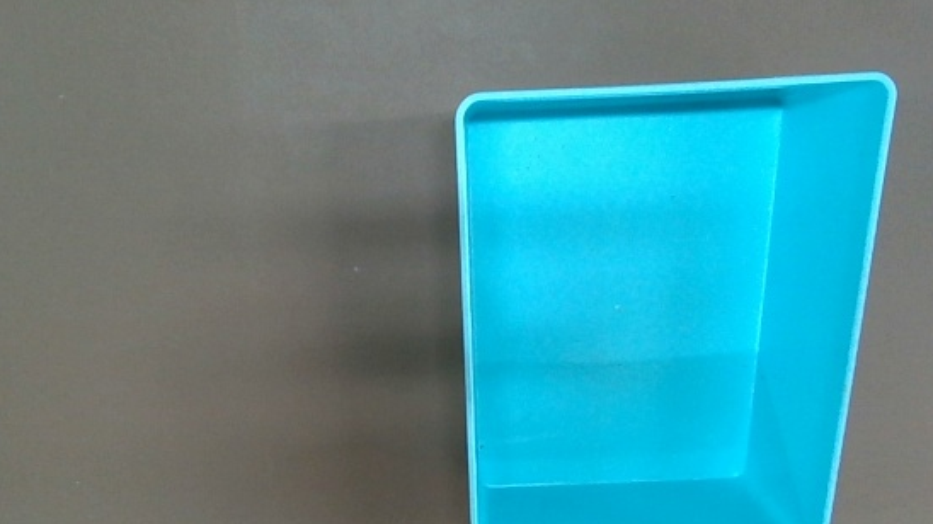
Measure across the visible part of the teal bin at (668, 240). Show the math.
True span ≈ 25.4 cm
Edge pixels: (466, 334), (860, 318)
Span in pixels = sqrt((860 - 466)^2 + (334 - 318)^2) = 394 px
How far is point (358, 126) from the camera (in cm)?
46.1
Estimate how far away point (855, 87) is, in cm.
37.3
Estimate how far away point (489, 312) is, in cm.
50.0
